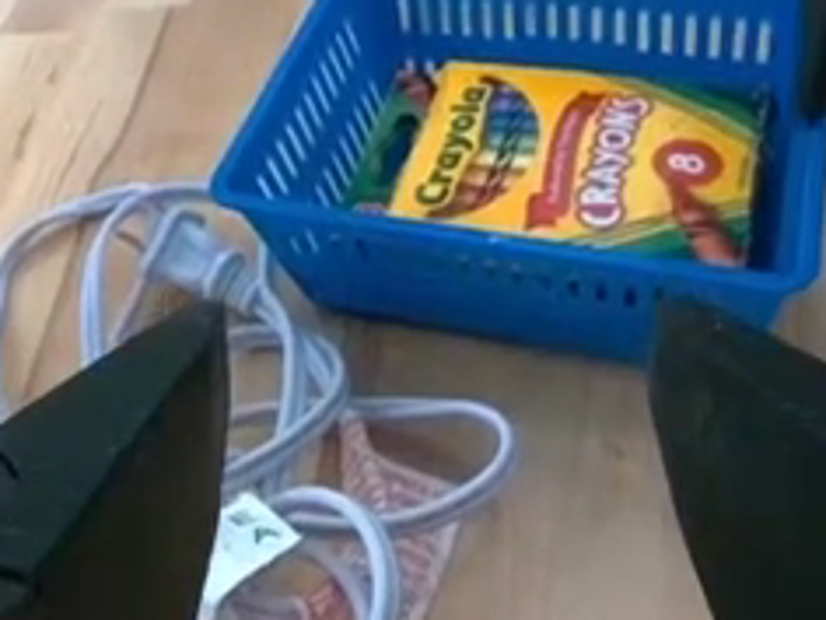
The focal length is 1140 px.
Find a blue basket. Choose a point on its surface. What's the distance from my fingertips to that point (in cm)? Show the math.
Where the fingertips would meet: at (447, 343), depth ≈ 11.0 cm
Blue basket: at (414, 8), depth ≈ 36.7 cm
Forward = object depth - fingertip depth = 36.7 - 11.0 = 25.7 cm
Right of the fingertips ≈ 1.3 cm
Down from the fingertips ≈ -6.3 cm
Total distance = √(forward² + right² + down²) = √(25.7² + 1.3² + (-6.3)²) = 26.5 cm
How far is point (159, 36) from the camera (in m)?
0.457
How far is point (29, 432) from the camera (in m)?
0.076
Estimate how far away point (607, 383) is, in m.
0.305
